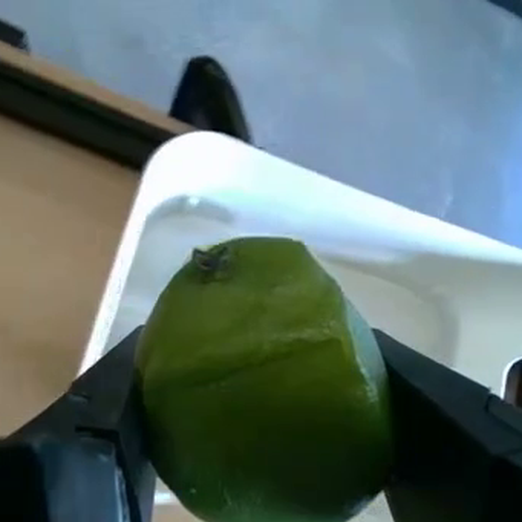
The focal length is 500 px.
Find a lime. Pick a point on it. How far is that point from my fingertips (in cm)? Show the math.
Where the fingertips would meet: at (266, 360), depth ≈ 10.9 cm
Lime: at (261, 366), depth ≈ 7.2 cm
Forward = object depth - fingertip depth = 7.2 - 10.9 = -3.7 cm
Right of the fingertips ≈ -0.4 cm
Down from the fingertips ≈ -0.5 cm
Distance = √(forward² + right² + down²) = √((-3.7)² + (-0.4)² + (-0.5)²) = 3.8 cm
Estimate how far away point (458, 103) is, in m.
1.208
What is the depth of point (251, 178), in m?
0.205
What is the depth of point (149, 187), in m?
0.188
